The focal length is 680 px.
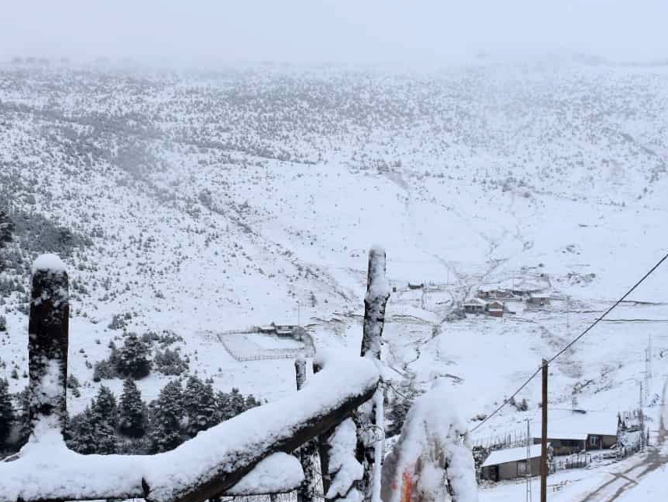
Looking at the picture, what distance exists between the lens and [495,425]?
3452 cm

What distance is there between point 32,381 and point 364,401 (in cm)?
95

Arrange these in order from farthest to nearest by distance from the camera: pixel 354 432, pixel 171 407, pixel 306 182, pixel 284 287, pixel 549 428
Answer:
1. pixel 306 182
2. pixel 284 287
3. pixel 549 428
4. pixel 171 407
5. pixel 354 432

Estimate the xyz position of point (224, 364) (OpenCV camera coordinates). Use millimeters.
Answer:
(-5851, 6017, 35396)

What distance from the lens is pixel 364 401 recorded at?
2.07 metres

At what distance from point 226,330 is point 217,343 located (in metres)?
2.45

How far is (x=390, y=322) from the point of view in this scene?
45336 millimetres

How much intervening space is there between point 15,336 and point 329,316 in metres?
19.4

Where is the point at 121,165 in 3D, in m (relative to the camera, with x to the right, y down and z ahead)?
(-22.94, -9.23, 71.19)

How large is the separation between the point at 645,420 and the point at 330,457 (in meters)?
33.4

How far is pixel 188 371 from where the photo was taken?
33.6 meters

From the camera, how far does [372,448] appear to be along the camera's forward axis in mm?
2382

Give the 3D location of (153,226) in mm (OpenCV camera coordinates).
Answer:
(-15563, -2118, 56849)

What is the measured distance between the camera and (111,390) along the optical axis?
2900 cm

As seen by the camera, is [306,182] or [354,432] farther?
[306,182]

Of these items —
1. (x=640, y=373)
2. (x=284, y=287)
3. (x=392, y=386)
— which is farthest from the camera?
(x=284, y=287)

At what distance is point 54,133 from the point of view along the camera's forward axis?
247 ft

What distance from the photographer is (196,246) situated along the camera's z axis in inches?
2132

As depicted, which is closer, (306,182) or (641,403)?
(641,403)

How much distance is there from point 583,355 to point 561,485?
20493 mm

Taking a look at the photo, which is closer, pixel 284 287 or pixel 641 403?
pixel 641 403

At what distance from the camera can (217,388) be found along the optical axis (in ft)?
103

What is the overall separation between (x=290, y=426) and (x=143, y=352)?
108 ft
